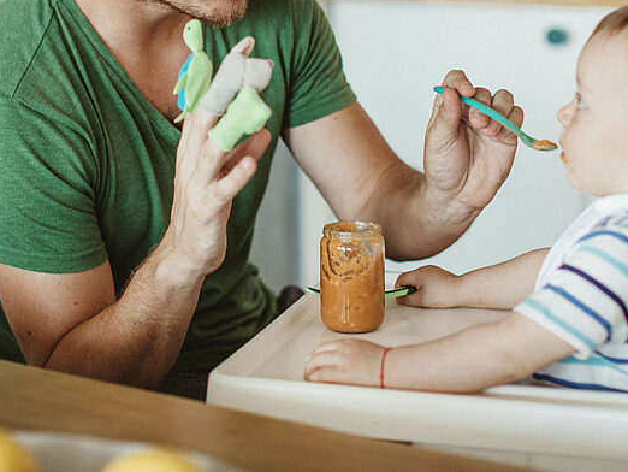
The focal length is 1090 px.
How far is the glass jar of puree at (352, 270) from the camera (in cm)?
112.9
